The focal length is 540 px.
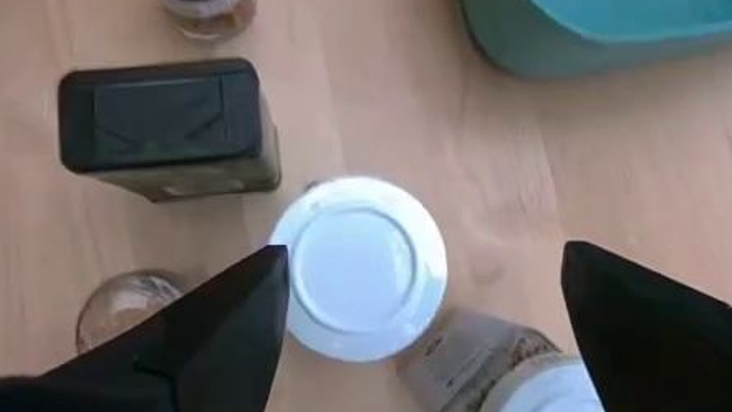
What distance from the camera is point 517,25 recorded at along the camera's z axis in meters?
0.194

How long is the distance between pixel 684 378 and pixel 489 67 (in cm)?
19.9

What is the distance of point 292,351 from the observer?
22.7 cm

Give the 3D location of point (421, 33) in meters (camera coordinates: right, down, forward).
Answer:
(0.026, -0.081, 0.247)

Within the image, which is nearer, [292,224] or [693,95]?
[292,224]

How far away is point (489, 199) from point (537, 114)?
47 millimetres

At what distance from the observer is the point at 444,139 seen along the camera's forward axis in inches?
9.53

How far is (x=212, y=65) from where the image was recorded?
0.155 metres

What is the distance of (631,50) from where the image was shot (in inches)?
7.30

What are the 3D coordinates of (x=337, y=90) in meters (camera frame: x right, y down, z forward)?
(-0.013, -0.053, 0.240)

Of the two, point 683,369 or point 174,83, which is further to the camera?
point 174,83

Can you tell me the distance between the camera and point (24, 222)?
0.732ft

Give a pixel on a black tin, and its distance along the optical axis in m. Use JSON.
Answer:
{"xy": [168, 128], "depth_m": 0.152}

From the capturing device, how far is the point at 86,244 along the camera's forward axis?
224 mm

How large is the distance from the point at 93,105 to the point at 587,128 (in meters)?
0.206

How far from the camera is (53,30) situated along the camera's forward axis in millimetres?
232

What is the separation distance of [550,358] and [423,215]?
51 mm

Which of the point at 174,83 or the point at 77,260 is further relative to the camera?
the point at 77,260
